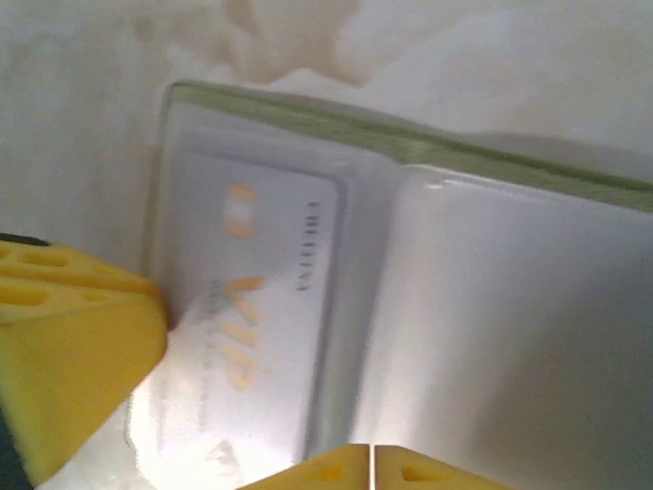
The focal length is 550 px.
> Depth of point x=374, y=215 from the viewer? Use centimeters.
around 11.3 cm
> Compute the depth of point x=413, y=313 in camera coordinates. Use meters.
around 0.109 m
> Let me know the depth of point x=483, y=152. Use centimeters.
around 9.9 cm
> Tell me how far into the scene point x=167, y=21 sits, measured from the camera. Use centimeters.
around 14.9 cm
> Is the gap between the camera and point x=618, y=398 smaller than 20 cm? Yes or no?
yes
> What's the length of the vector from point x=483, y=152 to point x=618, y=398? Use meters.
around 0.048 m
